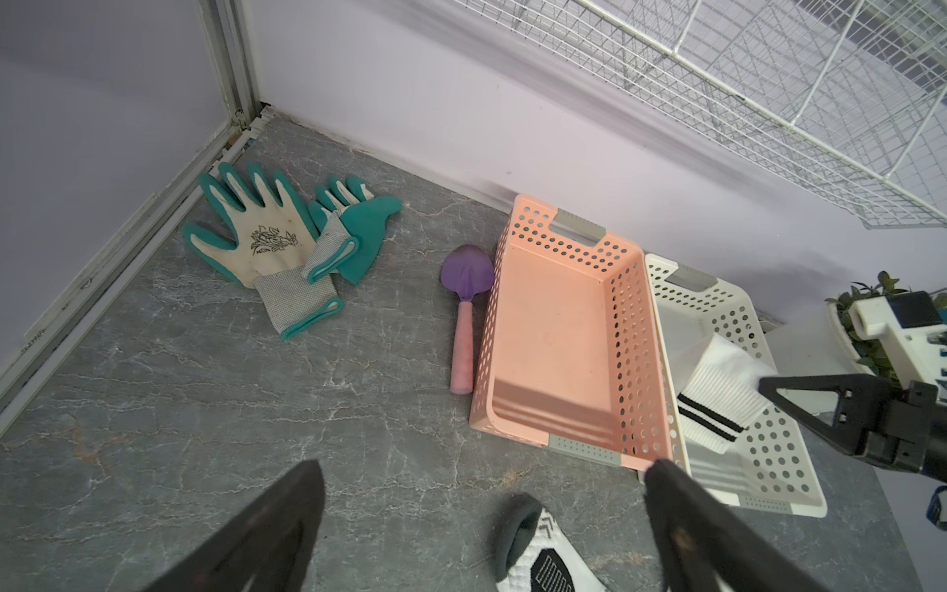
how far forward along the gripper's pointing direction is the pink handle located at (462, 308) relative to the finger tips
(Unit: cm) Round it. Tell me briefly.
30 cm or so.
Left or right of the claw is the pink handle? Answer in a sentence.
I'd say left.
